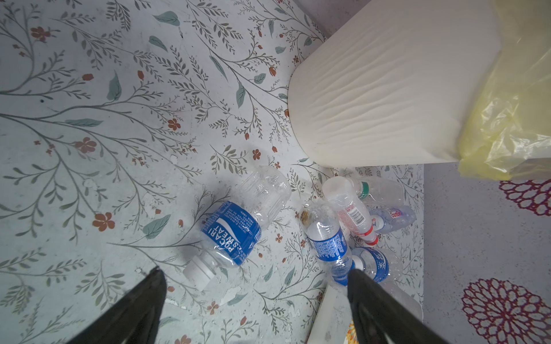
**gripper pushed 9in where it points... still short of the blue-labelled bottle seen at (232, 230)?
(A) Yes (B) No**
B

**Does the direction the gripper faces take it within 1in of the blue-labelled bottle seen at (232, 230)?
(A) No (B) Yes**
A

